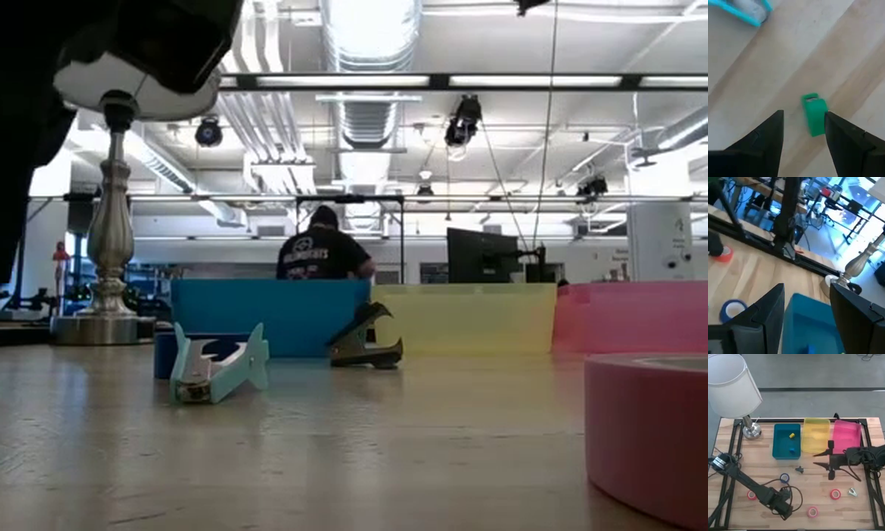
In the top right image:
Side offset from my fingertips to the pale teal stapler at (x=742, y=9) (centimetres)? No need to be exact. 5 cm left, more or less.
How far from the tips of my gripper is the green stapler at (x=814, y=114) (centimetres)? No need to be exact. The green stapler at (x=814, y=114) is 3 cm away.
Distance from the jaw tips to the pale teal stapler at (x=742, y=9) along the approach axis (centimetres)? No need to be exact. Roughly 3 cm.
